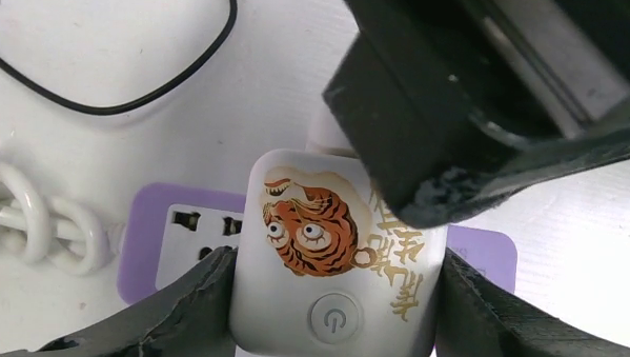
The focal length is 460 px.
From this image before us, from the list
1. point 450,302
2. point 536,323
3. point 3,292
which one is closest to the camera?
point 536,323

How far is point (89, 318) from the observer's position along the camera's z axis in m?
0.192

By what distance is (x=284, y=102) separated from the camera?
0.703 feet

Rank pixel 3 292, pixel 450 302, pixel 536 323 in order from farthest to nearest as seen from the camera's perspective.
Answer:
pixel 3 292 > pixel 450 302 > pixel 536 323

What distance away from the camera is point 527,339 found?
0.070 m

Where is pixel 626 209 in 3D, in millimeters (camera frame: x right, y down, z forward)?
(174, 17, 240)

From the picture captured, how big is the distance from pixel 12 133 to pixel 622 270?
311mm

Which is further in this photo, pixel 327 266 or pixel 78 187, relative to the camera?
pixel 78 187

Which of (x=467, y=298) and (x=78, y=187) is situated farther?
(x=78, y=187)

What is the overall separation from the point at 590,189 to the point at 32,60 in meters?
0.290

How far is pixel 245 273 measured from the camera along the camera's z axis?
13.0 centimetres

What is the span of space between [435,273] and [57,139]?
175mm

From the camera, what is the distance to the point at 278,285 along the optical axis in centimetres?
12.7

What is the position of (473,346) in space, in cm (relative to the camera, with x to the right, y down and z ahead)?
(3.3, 3.5, 9.1)

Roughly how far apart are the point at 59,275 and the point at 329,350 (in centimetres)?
13.3

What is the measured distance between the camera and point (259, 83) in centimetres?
21.5

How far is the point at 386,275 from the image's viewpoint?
0.126 m

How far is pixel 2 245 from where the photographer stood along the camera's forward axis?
0.640 ft

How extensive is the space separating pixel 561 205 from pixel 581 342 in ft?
0.640

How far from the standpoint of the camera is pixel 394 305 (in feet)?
0.412

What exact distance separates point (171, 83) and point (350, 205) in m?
0.123

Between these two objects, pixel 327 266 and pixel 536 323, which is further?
pixel 327 266

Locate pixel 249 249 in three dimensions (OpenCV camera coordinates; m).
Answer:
(-0.019, 0.020, 0.129)
